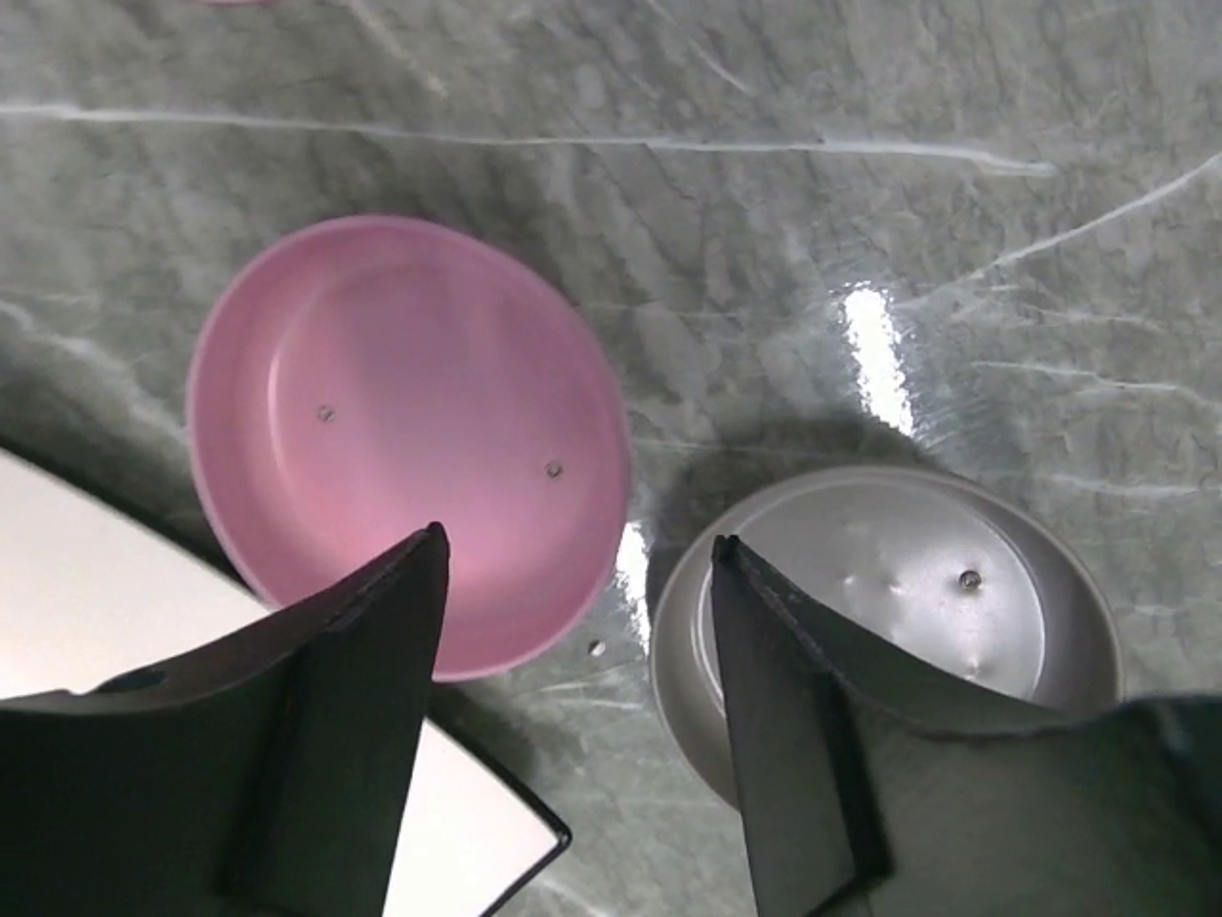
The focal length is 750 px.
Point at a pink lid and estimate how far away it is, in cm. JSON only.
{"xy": [411, 440], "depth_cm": 20.0}
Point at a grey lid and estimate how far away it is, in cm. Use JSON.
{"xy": [917, 591], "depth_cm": 19.9}
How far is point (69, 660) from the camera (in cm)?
21.0
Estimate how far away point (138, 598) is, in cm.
20.2
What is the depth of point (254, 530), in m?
0.196
